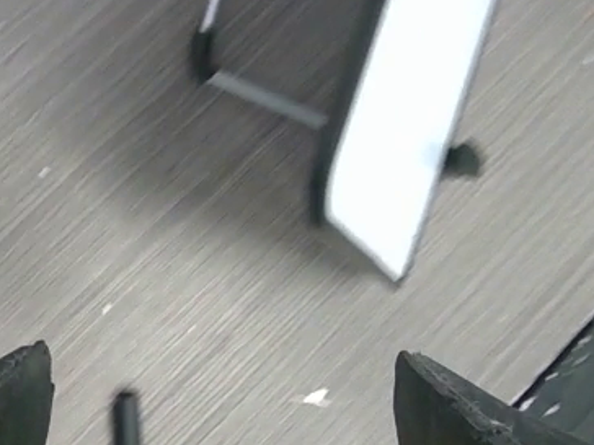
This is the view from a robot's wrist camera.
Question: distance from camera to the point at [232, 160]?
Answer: 14.6 inches

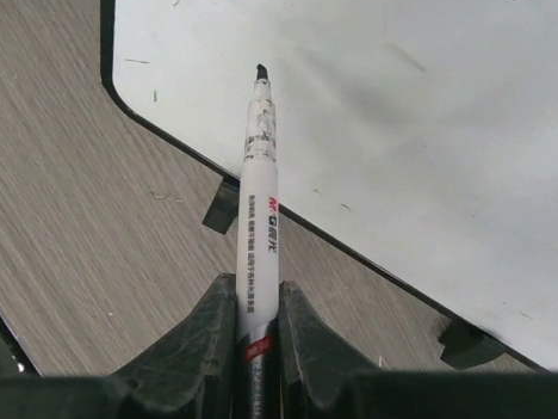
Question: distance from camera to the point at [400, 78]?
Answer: 6.2 inches

